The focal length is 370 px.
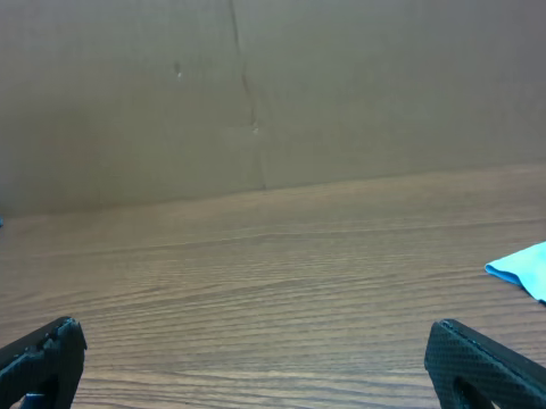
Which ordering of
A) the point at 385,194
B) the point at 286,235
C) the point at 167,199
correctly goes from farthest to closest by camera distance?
the point at 167,199 → the point at 385,194 → the point at 286,235

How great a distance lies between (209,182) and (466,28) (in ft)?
1.459

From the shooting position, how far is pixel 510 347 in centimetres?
29.1

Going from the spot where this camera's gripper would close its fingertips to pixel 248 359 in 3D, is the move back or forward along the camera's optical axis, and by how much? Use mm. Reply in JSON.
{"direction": "forward", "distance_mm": 224}

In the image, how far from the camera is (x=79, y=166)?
2.144ft

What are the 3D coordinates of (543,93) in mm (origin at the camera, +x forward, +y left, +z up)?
(535, -381, 157)

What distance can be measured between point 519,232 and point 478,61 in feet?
0.830

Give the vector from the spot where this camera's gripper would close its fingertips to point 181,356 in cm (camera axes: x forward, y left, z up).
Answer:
(24.0, 7.9, -10.5)

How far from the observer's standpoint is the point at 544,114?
1.791ft

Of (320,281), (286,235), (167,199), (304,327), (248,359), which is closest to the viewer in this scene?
(248,359)

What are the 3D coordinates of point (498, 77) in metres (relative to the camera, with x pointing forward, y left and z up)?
(0.531, -0.317, 0.179)

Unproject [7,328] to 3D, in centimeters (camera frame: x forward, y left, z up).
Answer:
(40.9, 30.7, -14.4)

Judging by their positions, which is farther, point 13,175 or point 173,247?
point 13,175

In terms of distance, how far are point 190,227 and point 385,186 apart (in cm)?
30.6

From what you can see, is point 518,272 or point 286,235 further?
point 286,235

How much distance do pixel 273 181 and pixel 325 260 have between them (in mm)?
234

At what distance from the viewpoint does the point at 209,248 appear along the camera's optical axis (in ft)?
1.636

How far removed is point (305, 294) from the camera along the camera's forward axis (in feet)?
1.259

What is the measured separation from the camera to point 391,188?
0.570 meters

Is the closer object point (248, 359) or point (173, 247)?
point (248, 359)

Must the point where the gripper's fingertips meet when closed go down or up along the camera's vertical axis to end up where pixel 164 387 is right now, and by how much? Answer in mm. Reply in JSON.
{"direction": "down", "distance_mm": 120}

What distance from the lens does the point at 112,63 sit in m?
0.560

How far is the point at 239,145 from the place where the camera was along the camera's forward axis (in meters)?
0.608

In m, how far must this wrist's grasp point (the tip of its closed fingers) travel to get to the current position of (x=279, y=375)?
0.231

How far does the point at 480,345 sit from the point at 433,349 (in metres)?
0.019

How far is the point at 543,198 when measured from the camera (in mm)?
476

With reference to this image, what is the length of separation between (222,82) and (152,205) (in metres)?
0.260
